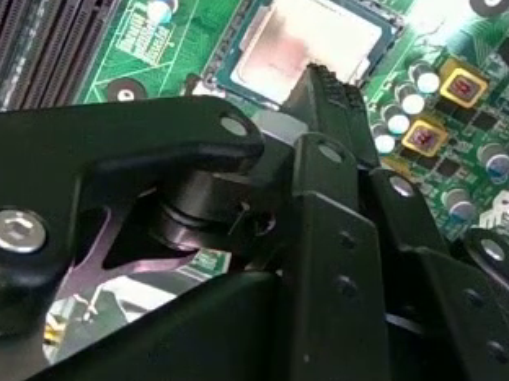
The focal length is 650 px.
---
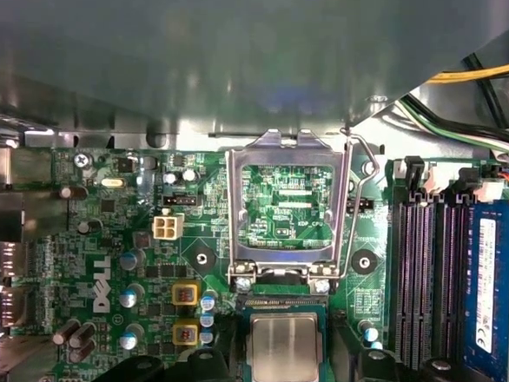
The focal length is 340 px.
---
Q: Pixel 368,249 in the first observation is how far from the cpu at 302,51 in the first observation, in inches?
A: 3.7
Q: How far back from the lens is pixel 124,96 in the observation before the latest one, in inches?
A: 7.4
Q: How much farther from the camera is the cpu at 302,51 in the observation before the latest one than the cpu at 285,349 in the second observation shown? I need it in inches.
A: 1.0
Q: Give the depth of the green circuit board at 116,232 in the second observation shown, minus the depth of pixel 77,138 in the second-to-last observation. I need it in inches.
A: 2.7
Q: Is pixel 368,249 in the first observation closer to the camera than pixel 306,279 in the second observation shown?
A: Yes.
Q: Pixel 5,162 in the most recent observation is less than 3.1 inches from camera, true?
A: No.
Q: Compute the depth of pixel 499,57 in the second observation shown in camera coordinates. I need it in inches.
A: 6.5
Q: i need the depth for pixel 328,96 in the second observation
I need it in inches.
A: 3.6
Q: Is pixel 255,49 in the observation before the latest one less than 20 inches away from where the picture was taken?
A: Yes.
